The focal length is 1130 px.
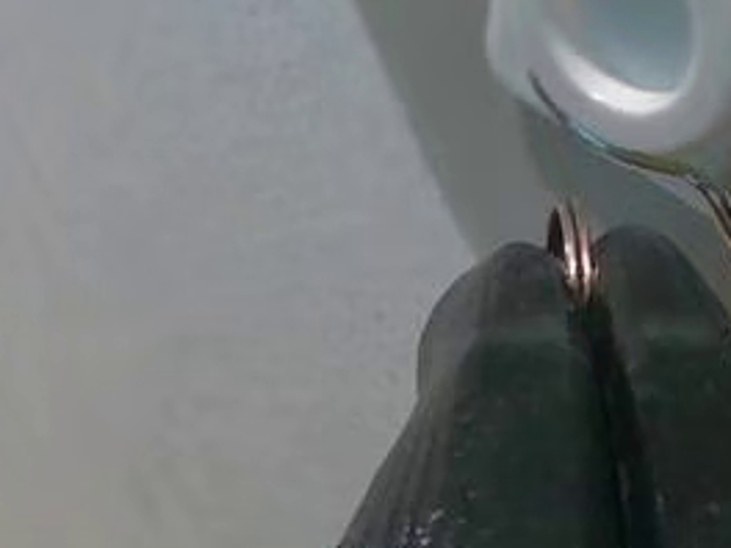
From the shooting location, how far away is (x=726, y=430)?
2.60 inches

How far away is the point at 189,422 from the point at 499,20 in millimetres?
210

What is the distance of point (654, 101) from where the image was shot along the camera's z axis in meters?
0.109

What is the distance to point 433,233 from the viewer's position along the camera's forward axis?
0.592 ft

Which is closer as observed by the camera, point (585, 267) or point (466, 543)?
point (466, 543)

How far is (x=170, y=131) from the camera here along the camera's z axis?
247 mm

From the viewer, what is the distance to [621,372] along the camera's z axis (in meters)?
0.073

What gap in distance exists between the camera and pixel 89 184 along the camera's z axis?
303 mm

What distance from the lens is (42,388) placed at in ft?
1.418

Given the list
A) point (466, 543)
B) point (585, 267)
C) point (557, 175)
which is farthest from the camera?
point (557, 175)

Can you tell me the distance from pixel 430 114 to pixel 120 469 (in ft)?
0.859

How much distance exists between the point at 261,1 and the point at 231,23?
1.3 cm

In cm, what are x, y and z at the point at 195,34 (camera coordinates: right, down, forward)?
(-3.2, -4.6, 22.1)

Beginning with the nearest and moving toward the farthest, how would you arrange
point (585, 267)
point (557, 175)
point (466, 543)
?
point (466, 543), point (585, 267), point (557, 175)

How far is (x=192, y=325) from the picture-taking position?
11.27 inches

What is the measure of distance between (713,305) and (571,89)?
1.67 inches

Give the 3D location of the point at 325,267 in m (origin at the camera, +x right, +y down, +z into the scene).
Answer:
(-0.007, -0.002, 0.217)

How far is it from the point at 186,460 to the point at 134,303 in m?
0.051

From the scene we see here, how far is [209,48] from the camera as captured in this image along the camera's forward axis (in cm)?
21.8

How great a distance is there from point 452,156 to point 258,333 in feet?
0.328

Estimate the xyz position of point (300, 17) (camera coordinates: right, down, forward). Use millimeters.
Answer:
(-11, -43, 189)
